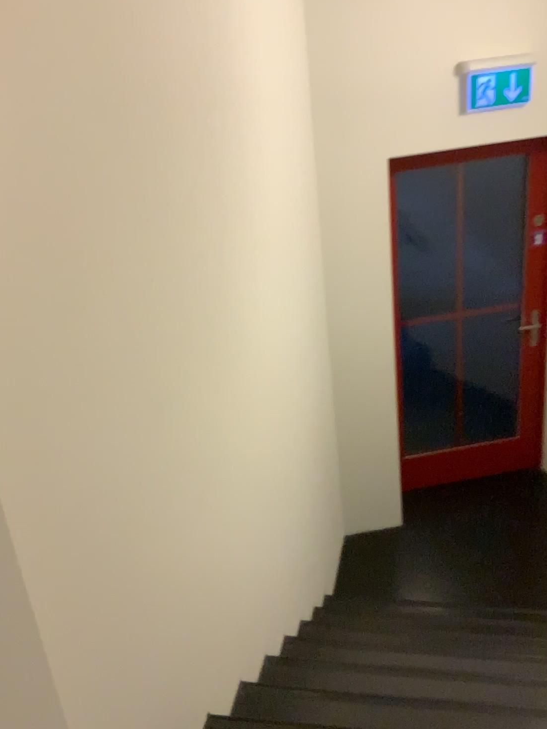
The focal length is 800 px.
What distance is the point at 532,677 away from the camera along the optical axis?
2536 millimetres

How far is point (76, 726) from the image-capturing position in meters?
1.36

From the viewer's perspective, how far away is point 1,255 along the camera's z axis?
1.15 meters

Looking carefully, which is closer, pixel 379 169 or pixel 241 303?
pixel 241 303

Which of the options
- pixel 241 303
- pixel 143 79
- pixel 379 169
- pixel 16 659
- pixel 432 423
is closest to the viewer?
pixel 16 659

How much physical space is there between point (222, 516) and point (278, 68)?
1.83m

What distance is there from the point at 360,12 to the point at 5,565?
330 cm

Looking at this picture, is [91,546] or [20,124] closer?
[20,124]

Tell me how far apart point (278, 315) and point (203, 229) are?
97cm

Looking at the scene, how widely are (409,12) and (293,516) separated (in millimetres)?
2267

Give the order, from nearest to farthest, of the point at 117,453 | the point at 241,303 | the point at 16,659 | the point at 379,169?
the point at 16,659 < the point at 117,453 < the point at 241,303 < the point at 379,169

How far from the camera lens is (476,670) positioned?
260 centimetres

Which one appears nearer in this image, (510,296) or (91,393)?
(91,393)

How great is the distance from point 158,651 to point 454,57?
300cm

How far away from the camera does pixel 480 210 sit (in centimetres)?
444

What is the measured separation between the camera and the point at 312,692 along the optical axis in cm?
231

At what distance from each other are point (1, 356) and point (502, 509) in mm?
4046

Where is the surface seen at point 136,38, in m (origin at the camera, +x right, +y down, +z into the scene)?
(-0.28, -0.68, 1.67)

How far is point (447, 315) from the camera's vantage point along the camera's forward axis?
4660 mm

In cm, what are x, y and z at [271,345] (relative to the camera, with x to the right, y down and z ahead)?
(-1, -7, 288)

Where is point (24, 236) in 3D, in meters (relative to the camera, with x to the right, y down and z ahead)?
(-0.38, -0.19, 1.21)

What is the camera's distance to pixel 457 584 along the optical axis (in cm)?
402

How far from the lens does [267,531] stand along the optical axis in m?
2.83
